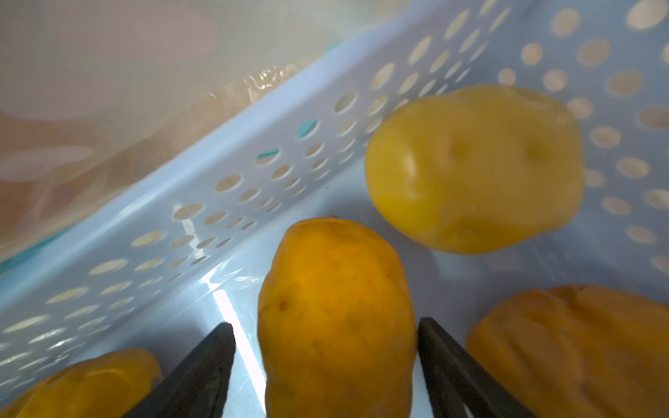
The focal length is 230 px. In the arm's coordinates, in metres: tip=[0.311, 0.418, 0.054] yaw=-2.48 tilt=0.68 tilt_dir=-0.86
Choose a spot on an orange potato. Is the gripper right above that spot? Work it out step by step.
Orange potato: pixel (336, 307)
Going straight down, the gripper lands at: (327, 334)
Gap right in the picture ≈ 0.004 m
Gap up in the picture ≈ 0.015 m
Picture right, in the arm's axes = (cos(yaw), sin(yaw)) = (cos(-2.48), sin(-2.48)) = (-0.789, -0.614)
Picture up, in the arm's axes = (-sin(yaw), cos(yaw)) = (0.614, -0.789)
Move = gap right × picture right + gap up × picture up = 0.004 × (-0.789, -0.614) + 0.015 × (0.614, -0.789) = (0.006, -0.014) m
New position = tip + move = (0.311, 0.418) + (0.006, -0.014) = (0.317, 0.404) m
Length of the move = √(0.006² + (-0.014)²) = 0.015 m
Lined up (within 0.02 m)? 0.015 < 0.02, so yes
